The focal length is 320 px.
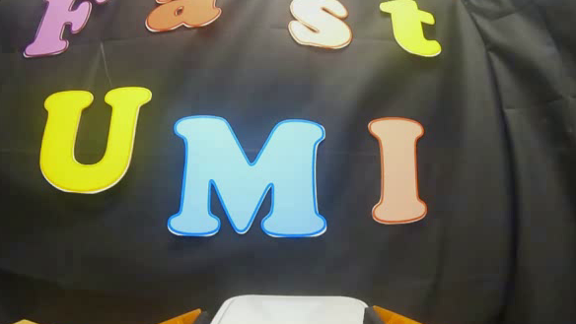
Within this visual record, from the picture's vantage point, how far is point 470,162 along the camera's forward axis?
76.6 cm

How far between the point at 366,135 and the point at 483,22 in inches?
28.58

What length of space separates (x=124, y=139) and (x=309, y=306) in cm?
56.4

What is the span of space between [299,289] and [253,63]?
62.7cm

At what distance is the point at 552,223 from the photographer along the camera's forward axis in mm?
591

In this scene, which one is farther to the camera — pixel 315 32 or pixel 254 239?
pixel 315 32

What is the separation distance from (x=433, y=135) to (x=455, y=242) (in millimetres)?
333

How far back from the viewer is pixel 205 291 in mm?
620

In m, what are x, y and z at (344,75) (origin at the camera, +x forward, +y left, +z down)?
(0.789, -0.148, -0.260)

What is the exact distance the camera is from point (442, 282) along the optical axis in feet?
2.278

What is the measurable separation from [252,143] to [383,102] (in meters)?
0.363

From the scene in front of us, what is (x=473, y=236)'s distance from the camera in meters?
0.720

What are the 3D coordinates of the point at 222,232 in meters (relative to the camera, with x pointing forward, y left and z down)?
(0.653, 0.142, 0.173)

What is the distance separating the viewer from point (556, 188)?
1.979ft

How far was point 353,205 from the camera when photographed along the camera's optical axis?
2.362 feet

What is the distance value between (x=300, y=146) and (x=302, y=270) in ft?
1.054

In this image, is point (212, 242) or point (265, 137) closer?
point (212, 242)

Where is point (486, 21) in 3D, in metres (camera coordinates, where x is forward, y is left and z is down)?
(0.849, -0.707, -0.587)

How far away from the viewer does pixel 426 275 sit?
0.705 meters

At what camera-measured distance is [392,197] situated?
734mm

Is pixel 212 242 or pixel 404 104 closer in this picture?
pixel 212 242
